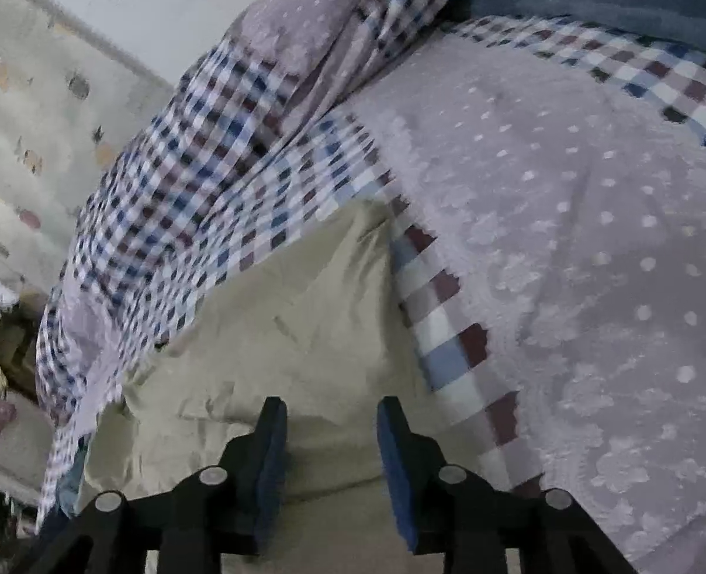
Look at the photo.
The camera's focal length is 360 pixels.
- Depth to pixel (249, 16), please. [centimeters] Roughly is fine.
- 50 cm
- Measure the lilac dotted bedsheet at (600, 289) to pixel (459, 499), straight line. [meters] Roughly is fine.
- 0.16 m
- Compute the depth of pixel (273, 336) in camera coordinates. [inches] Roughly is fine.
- 12 in
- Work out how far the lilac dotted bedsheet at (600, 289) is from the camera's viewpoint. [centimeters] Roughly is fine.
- 16 cm
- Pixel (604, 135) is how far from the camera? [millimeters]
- 209 mm
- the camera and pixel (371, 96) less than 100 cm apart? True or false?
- True
